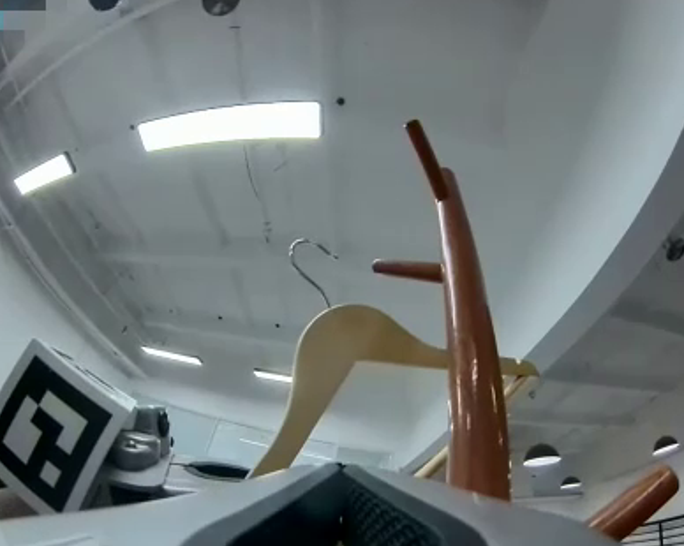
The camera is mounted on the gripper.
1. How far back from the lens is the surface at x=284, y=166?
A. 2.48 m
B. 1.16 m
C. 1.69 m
A. 2.48 m
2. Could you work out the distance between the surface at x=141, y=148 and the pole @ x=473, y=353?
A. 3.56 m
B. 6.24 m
A. 3.56 m
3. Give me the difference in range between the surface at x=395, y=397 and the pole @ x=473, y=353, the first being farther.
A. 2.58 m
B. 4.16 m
B. 4.16 m
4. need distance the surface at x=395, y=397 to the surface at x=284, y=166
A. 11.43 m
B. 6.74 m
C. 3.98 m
C. 3.98 m
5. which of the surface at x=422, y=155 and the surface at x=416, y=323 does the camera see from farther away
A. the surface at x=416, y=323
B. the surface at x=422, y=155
A. the surface at x=416, y=323
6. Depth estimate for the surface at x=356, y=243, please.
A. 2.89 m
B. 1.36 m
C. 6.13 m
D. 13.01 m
A. 2.89 m
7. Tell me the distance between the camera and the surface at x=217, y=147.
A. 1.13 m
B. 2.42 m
B. 2.42 m
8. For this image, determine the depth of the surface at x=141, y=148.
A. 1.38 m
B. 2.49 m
B. 2.49 m
